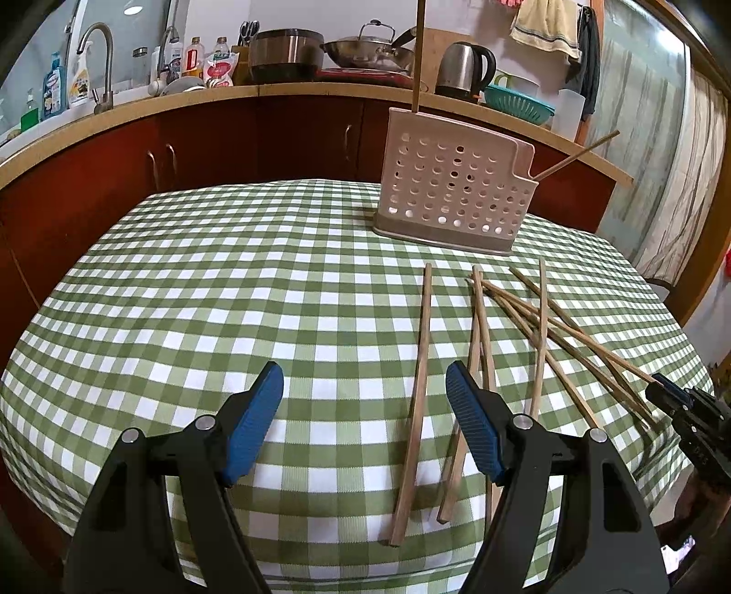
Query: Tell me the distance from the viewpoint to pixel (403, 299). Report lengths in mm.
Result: 241 mm from the camera.
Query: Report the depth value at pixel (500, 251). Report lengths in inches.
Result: Somewhere near 12.8 in.
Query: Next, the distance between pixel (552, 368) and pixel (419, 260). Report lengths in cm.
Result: Roughly 17.1 cm in a straight line.
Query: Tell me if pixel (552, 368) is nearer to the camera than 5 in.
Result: no
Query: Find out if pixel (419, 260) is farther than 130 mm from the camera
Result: yes
